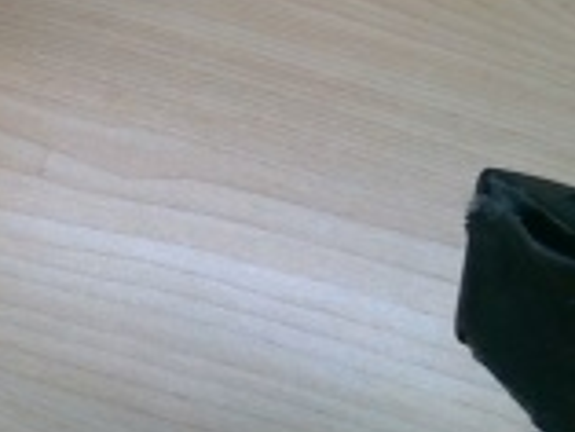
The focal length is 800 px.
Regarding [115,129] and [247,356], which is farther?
[115,129]

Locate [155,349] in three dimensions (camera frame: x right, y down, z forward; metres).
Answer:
(-0.034, 0.035, 0.208)

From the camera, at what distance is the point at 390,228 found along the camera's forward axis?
23.7cm

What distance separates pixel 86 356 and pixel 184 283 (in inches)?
1.32

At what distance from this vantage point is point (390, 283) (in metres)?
0.23

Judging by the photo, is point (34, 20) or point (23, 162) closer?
point (23, 162)

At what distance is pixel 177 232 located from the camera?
0.23 meters

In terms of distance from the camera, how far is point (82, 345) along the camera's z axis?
0.20m

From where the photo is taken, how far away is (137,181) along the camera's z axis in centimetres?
23.3

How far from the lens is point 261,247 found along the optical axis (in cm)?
22.8

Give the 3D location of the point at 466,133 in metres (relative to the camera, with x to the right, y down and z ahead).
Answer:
(0.052, -0.025, 0.258)

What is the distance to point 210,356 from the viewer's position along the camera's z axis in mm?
209

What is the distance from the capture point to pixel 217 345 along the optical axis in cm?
21.1

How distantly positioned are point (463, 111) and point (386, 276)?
0.212ft

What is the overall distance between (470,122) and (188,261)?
0.10m

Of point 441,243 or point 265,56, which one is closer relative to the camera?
point 441,243

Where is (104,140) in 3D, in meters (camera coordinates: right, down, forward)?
(-0.056, -0.023, 0.238)

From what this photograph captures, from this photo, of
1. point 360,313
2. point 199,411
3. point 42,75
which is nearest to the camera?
point 199,411

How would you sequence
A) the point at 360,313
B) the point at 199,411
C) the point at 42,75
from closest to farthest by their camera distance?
the point at 199,411, the point at 360,313, the point at 42,75

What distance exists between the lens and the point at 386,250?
0.765ft

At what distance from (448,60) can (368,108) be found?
34mm

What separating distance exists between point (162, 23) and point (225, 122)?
46 millimetres

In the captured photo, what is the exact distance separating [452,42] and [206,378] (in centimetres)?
14.1
